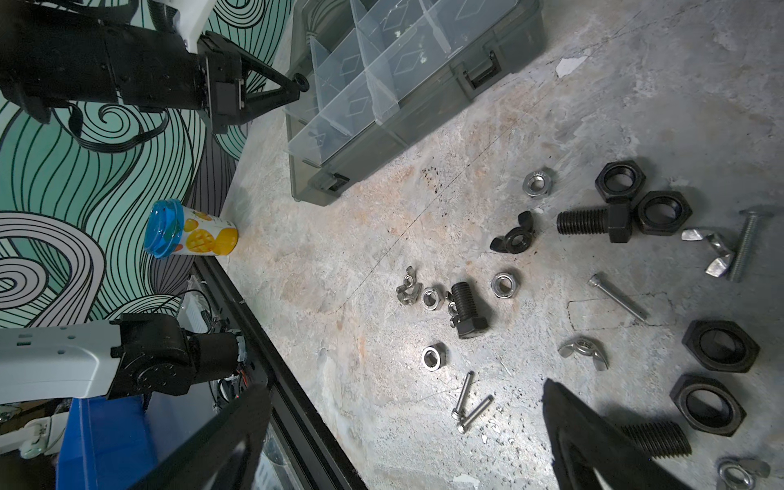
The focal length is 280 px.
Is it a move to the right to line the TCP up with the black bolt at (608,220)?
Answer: yes
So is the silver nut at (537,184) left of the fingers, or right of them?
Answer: That's right.
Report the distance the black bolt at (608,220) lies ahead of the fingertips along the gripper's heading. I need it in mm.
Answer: 98 mm from the fingertips.
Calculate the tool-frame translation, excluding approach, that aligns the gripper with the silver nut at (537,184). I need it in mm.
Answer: Go 109 mm right and 28 mm up.
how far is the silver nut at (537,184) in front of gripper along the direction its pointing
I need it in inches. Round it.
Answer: Roughly 6 in ahead of the tips.
